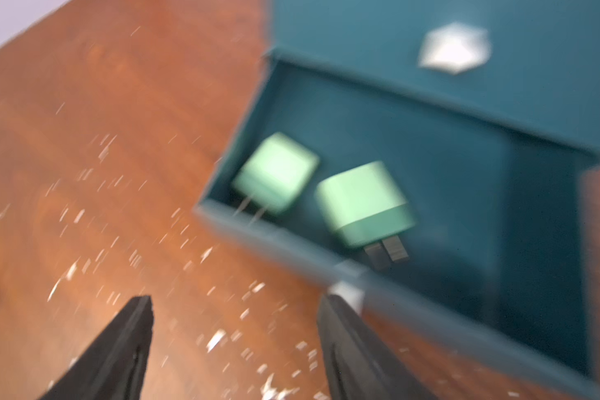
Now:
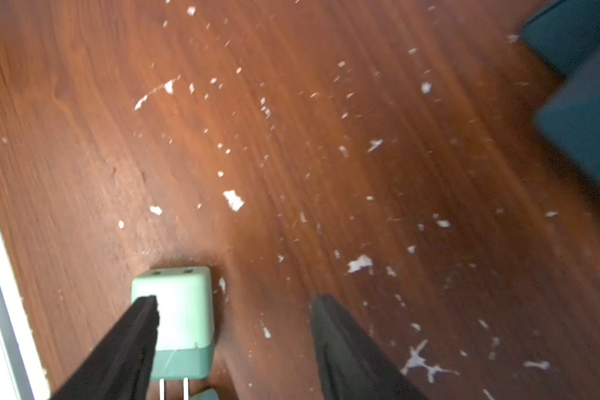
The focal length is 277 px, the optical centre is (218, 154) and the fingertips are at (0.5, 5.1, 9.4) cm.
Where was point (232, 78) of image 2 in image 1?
[111, 249]
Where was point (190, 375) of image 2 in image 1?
out of view
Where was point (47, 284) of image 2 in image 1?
out of view
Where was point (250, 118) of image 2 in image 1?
[128, 269]
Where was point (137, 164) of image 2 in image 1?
[56, 335]
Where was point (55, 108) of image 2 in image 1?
out of view
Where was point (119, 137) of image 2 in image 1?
[41, 322]
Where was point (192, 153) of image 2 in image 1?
[93, 311]
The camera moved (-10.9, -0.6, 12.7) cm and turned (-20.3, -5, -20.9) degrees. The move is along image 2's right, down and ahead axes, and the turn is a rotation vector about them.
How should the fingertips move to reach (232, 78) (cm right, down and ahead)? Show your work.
Same point in image 1: (111, 249)
Lens distortion: small
Without the rotation = (111, 249) rotated by (20.3, 5, 20.9) degrees = (133, 111)
Parallax in x = 133 - 232 = -99 px
Pixels from centre = 133 - 218 = -85 px
Depth = (focal length * move right - pixels from centre * move ahead) / parallax = (277 * (-10.9) - (-85) * 12.7) / (-99) = (-3019.3 - (-1079.5)) / (-99) = -1939.8 / (-99) = 19.6 cm
Right of the camera ≈ 1.0 cm
Down from the camera ≈ -5.0 cm
Offset = (right, down, depth) - fingertips = (1.0, -5.0, 19.6) - (0.5, 5.1, 9.4) = (0.5, -10.1, 10.2) cm
Between the fingers? no
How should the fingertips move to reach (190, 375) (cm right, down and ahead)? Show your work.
Same point in image 1: out of view, so can't triangulate
Depth by eye ≈ 13.8 cm
Right of the camera ≈ -1.4 cm
Down from the camera ≈ 10.2 cm
Offset = (right, down, depth) - fingertips = (-1.4, 10.2, 13.8) - (0.5, 5.1, 9.4) = (-1.9, 5.1, 4.4) cm
Between the fingers? no
